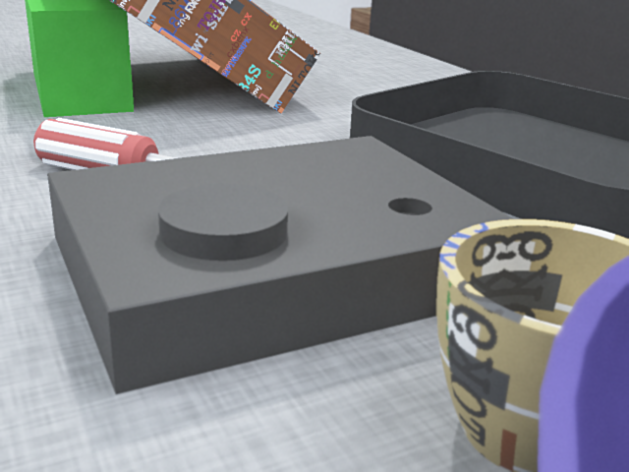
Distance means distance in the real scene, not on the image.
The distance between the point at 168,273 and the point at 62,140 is 16 centimeters.
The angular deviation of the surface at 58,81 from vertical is 0 degrees.
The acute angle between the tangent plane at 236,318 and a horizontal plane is 90 degrees.
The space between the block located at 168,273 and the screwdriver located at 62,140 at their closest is 2 centimeters.
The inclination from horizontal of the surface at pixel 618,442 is 63 degrees.
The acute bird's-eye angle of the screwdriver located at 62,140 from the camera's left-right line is 23 degrees.
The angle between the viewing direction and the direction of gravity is 64 degrees.
